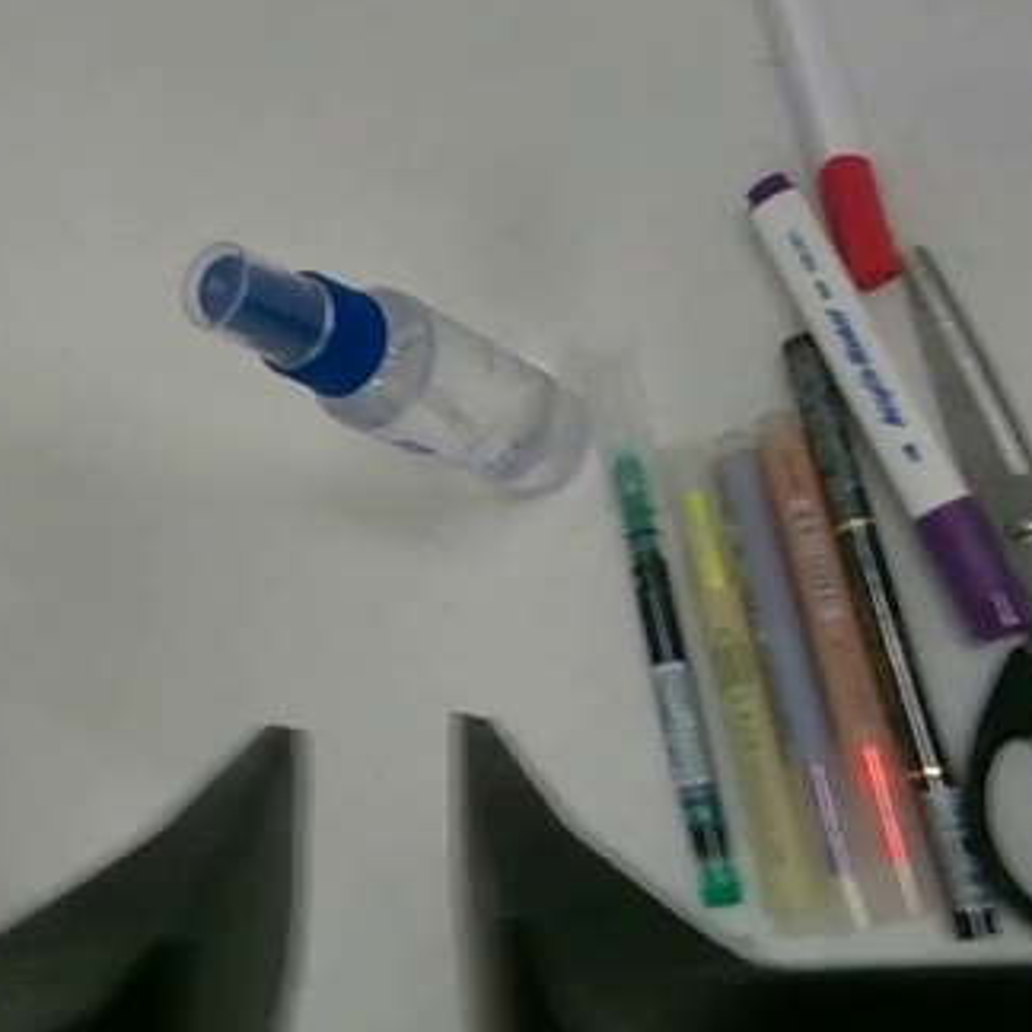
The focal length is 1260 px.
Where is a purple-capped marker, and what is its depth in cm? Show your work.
Position in the image: (950, 520)
Endpoints: (764, 184), (1012, 636)
Size in pixels = sqrt((1012 - 764)**2 + (636 - 184)**2) = 516 px
Real size ~ 12.2 cm
Distance = focal length * real size / size in pixels = 1260 * 12.2 / 516 = 29.8 cm
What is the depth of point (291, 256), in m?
0.395
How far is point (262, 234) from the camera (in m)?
0.402
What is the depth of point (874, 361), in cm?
28.5
